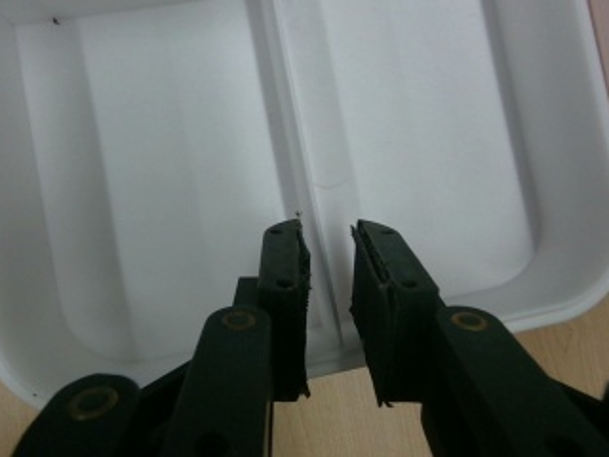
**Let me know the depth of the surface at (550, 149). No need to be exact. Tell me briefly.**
It's 13 centimeters away.

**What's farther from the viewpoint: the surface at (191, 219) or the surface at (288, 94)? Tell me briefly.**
That's the surface at (288, 94).

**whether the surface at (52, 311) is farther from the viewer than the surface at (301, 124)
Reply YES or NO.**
NO

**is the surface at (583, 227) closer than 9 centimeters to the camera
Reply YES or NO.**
NO

